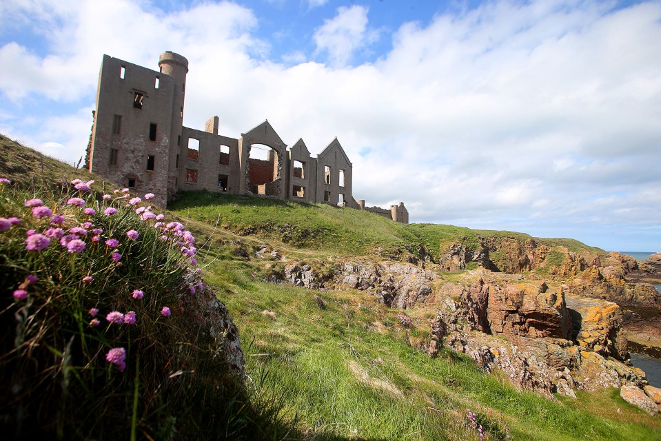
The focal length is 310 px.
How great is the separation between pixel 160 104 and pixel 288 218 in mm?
15763

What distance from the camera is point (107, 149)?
86.7 ft

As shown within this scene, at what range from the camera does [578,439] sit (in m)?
8.17

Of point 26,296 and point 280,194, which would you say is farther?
point 280,194

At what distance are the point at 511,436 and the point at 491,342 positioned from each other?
6012 millimetres

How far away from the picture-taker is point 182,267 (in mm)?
3332

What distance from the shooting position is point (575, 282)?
104 ft

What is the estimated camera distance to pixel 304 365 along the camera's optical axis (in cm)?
615

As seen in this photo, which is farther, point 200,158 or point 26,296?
point 200,158

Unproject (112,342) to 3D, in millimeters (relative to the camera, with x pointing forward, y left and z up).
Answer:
(2240, 1554, -865)

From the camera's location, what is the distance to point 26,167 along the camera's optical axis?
14.6 meters

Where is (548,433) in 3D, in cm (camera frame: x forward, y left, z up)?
(783, -543, -530)

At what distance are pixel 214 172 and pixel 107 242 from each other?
33651 mm

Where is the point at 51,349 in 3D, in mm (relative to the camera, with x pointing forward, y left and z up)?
(1765, 1564, -724)

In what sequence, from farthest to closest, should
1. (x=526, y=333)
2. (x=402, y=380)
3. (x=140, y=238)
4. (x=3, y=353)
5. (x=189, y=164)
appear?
(x=189, y=164)
(x=526, y=333)
(x=402, y=380)
(x=140, y=238)
(x=3, y=353)

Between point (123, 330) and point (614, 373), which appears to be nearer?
point (123, 330)

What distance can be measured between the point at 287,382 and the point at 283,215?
1004 inches

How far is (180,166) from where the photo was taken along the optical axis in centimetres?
3238

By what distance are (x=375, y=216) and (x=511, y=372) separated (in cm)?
3324

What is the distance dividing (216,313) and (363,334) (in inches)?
283

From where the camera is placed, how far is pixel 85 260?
8.27ft

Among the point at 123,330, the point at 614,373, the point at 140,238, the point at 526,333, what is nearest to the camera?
the point at 123,330

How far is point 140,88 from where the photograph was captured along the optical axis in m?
28.1
